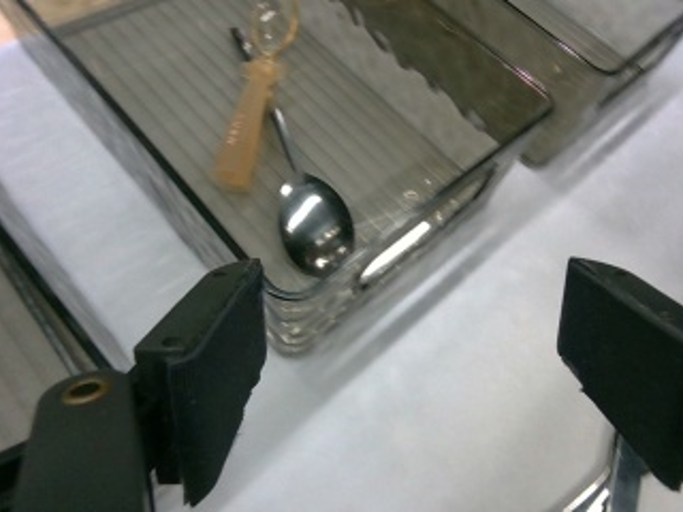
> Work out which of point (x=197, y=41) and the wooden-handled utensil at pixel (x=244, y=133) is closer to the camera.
The wooden-handled utensil at pixel (x=244, y=133)
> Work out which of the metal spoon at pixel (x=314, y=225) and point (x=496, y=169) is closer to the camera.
Point (x=496, y=169)
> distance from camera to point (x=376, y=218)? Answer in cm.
25.1cm
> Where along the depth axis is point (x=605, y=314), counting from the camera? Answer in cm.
8.2cm
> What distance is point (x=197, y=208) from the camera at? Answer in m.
0.159m
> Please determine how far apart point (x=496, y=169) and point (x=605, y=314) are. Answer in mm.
136mm
